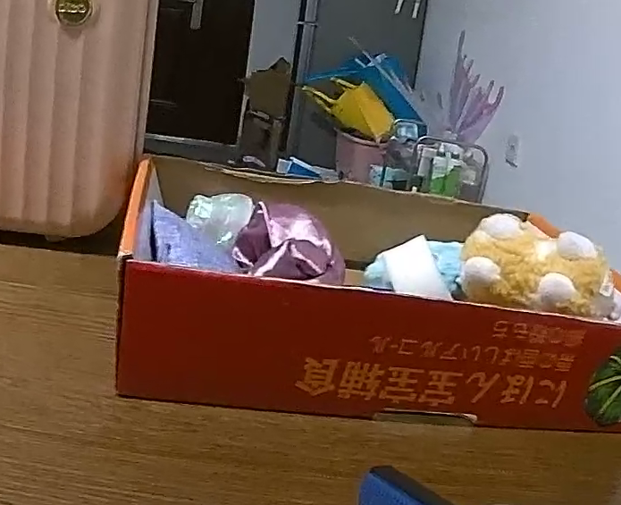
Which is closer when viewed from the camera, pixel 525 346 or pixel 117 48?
pixel 525 346

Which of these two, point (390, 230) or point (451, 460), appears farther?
point (390, 230)

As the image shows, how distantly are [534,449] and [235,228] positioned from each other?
0.233 m

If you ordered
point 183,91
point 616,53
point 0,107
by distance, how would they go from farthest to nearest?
1. point 183,91
2. point 616,53
3. point 0,107

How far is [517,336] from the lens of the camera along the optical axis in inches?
12.65

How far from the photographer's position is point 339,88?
9.075 ft

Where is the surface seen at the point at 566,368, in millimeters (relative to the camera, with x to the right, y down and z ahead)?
(139, 58, 336)

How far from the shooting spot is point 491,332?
31.7 cm

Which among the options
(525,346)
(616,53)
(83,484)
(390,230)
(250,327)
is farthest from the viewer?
(616,53)

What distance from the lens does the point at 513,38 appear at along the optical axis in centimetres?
193.7

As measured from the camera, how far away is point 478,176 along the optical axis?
6.710 ft

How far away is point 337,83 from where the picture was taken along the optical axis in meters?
2.739

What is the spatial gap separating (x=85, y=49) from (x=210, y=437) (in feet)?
0.876

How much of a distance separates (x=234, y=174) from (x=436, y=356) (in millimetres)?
236

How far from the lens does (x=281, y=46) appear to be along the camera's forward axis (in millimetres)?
4531

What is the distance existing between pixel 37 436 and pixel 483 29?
2.216 metres

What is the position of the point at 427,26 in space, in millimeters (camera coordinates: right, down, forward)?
(552, -991, 2827)

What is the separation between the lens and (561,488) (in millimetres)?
303

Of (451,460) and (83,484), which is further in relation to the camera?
(451,460)

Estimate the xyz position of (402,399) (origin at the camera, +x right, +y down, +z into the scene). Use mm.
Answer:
(47, 71, 324)

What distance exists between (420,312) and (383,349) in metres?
0.025

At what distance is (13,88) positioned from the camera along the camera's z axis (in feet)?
1.331

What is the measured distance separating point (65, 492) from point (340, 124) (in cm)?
259.4
